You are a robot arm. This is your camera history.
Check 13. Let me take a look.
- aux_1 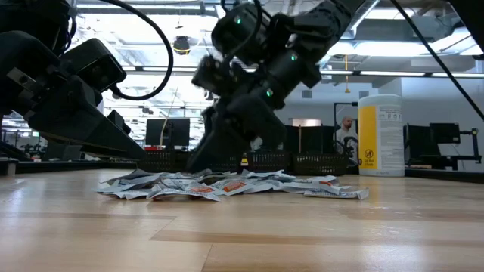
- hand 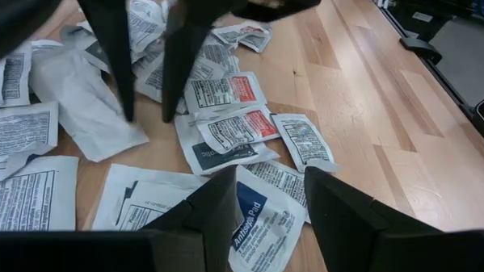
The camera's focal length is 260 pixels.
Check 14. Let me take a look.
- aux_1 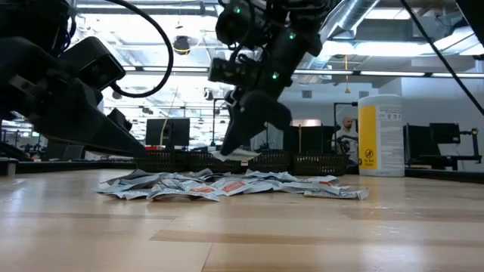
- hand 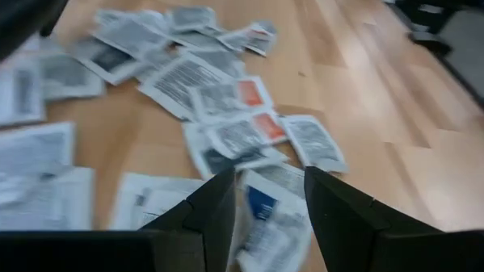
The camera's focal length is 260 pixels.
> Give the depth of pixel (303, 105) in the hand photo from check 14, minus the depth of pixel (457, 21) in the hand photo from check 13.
-14.7 inches
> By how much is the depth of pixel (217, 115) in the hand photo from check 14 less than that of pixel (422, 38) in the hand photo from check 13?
16.4 inches
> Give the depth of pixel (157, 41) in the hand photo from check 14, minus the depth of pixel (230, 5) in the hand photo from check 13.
3.0 inches
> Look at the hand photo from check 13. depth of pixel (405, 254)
approx. 1.9 inches
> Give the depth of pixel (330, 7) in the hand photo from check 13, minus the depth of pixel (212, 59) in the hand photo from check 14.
7.1 inches
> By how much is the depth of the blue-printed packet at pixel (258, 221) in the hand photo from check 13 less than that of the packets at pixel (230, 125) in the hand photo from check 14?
1.6 inches
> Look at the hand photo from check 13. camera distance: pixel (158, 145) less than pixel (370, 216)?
no
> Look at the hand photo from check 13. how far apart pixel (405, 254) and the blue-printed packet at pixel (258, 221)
approx. 3.4 inches
